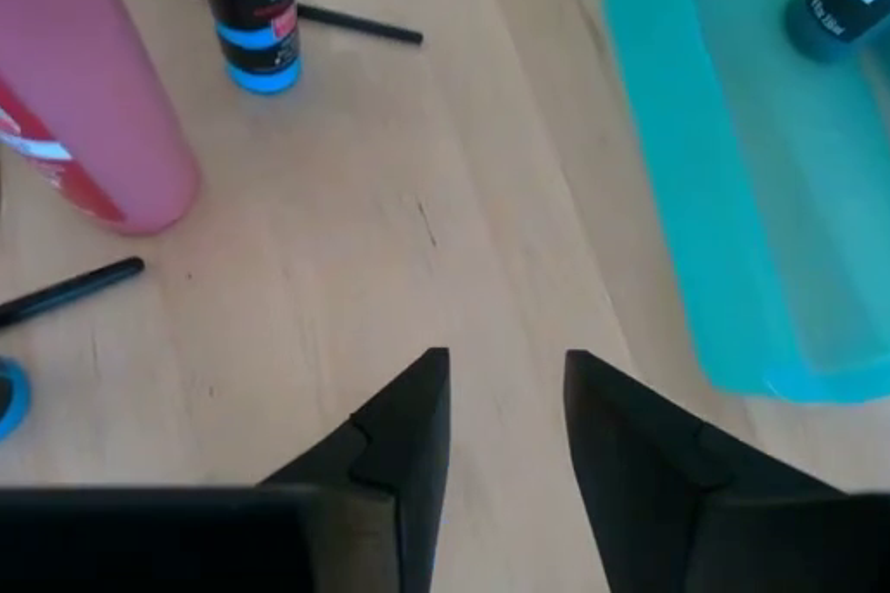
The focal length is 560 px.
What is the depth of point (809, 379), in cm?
21.0
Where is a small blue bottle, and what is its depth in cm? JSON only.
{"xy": [261, 38], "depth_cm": 22.2}
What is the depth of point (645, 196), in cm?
28.5
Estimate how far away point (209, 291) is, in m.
0.228
